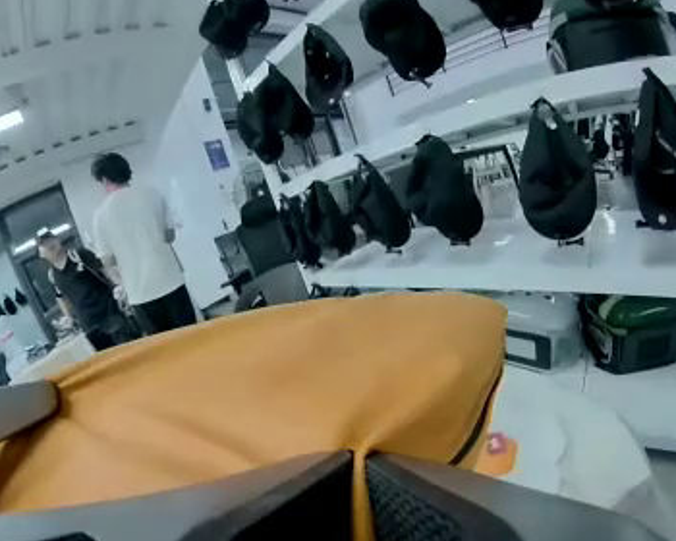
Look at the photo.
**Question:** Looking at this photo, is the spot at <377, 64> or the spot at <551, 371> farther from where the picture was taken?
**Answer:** The spot at <377, 64>.

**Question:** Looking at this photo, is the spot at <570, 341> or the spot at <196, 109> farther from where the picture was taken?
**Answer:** The spot at <196, 109>.

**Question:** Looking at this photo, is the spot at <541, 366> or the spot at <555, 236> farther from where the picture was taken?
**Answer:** The spot at <541, 366>.

